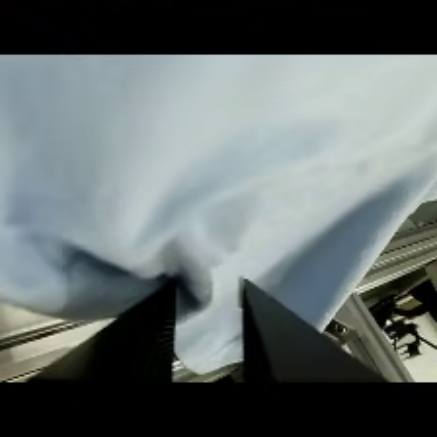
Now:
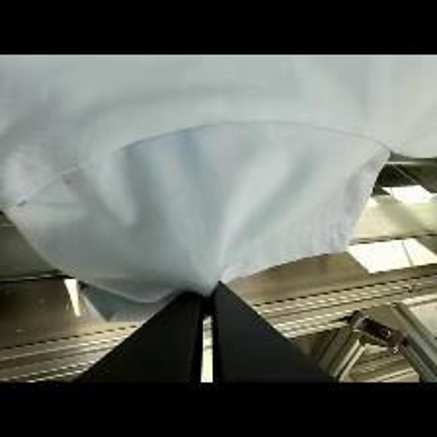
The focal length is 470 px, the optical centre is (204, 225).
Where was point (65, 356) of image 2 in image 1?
out of view
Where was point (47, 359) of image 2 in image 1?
out of view
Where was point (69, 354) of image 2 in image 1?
out of view
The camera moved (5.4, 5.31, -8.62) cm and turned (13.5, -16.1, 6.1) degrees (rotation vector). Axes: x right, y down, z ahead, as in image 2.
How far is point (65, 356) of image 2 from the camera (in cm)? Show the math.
In image 1: out of view, so can't triangulate
Estimated depth ≈ 27.9 cm
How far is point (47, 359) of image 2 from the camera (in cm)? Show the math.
In image 1: out of view, so can't triangulate
Estimated depth ≈ 27.5 cm
